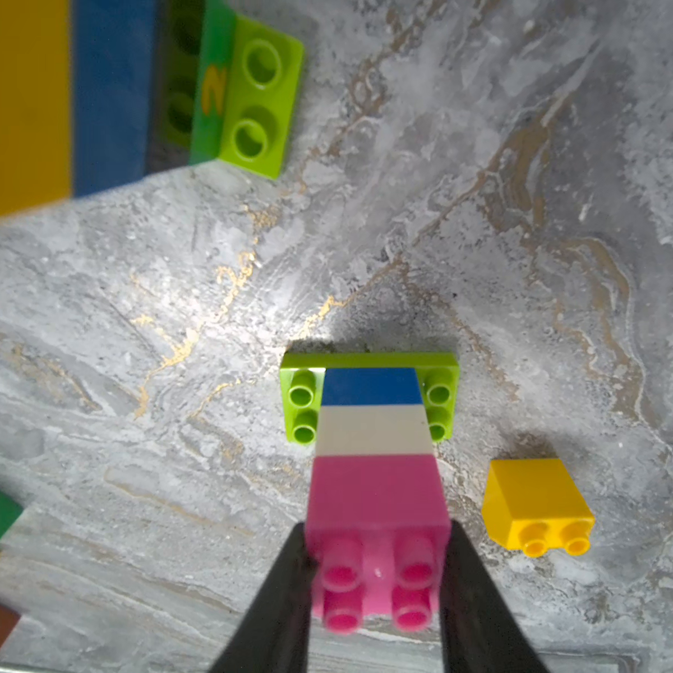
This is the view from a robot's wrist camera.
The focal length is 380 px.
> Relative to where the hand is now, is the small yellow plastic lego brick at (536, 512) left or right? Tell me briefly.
Going by the photo, right.
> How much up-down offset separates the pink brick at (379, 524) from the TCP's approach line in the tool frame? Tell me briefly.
Jog 0.8 in up.
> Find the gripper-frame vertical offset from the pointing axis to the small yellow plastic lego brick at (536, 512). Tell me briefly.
You'd move 1.2 in down.
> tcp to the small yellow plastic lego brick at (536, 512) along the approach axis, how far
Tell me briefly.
Roughly 1.4 in ahead of the tips.
